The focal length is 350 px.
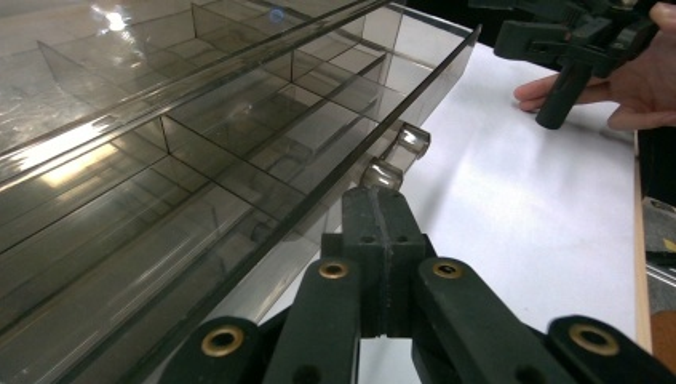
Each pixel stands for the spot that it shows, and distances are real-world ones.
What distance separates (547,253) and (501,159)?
8.8 centimetres

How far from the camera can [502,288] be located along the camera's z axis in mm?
190

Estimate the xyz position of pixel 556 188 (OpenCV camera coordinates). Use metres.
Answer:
(0.165, -0.003, 0.260)

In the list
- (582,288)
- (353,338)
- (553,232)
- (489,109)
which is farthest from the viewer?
(489,109)

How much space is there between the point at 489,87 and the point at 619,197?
0.157 m

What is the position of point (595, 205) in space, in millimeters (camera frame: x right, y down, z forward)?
(189, 10, 253)

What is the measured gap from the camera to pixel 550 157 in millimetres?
286

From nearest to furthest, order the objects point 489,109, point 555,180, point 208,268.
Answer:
point 208,268 → point 555,180 → point 489,109

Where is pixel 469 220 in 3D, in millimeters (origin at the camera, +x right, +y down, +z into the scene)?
(84, 18, 222)

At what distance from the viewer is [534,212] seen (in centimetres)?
23.7

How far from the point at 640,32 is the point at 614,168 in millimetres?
117

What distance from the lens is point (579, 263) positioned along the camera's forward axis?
0.212 metres

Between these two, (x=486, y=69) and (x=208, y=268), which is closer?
(x=208, y=268)

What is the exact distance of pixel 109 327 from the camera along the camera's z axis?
13.7 cm

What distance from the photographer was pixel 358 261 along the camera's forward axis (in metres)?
0.080

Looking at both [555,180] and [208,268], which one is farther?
[555,180]

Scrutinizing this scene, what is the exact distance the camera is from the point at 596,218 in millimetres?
243

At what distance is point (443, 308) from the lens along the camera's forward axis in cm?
6.1

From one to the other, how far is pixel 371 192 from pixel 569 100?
27.7cm

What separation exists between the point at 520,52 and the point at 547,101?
10.5cm

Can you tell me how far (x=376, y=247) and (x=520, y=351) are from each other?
0.116 feet

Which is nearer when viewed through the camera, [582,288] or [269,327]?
[269,327]

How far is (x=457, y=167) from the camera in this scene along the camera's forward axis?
0.845 feet
